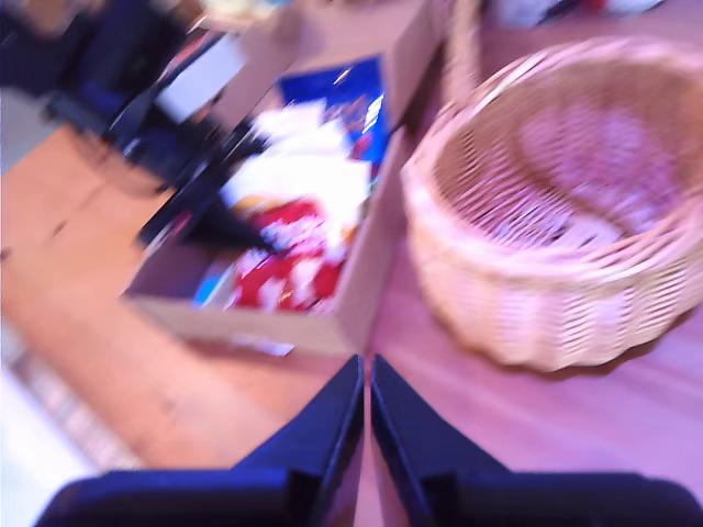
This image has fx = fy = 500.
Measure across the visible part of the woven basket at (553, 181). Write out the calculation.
Physical size ≈ 22.6 cm
Edges: (553, 48), (553, 369)
Size in pixels = 369 − 48 = 321 px
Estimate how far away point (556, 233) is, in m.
0.396
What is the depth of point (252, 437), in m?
0.374
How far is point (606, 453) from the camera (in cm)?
29.6
